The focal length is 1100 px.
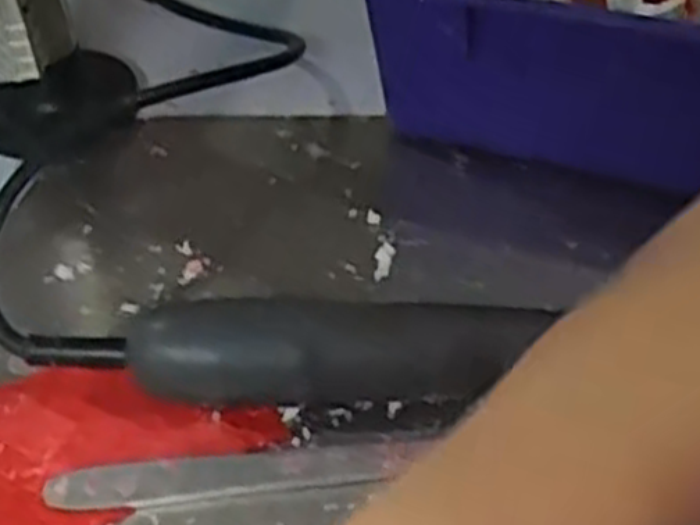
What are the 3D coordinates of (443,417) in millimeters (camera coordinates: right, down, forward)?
(24, 39, 282)

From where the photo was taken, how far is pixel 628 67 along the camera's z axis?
1.003ft

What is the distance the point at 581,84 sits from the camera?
0.317 metres

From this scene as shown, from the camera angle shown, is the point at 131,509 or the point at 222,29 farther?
the point at 222,29

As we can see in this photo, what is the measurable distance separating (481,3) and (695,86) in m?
0.063

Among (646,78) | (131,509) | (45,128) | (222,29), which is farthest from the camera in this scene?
(222,29)

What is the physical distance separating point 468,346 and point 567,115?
0.094m

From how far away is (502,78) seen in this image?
0.328 metres

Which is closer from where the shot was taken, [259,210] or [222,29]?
[259,210]

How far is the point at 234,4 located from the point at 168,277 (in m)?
0.165

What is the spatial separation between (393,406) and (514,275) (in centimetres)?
5.9

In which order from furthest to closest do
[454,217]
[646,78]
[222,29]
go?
[222,29], [454,217], [646,78]

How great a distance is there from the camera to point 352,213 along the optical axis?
34.3 cm

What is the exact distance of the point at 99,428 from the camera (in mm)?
281

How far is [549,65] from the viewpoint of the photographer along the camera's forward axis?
1.037ft

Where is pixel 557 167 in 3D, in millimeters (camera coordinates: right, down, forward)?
(65, -30, 346)

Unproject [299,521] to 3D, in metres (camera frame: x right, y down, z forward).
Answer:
(-0.012, 0.061, 0.262)

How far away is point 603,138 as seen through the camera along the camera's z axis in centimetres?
33.2

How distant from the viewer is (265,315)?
280 mm

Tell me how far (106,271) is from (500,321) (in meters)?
0.125

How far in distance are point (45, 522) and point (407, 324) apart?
0.101m

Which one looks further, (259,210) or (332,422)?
(259,210)

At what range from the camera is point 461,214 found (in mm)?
340
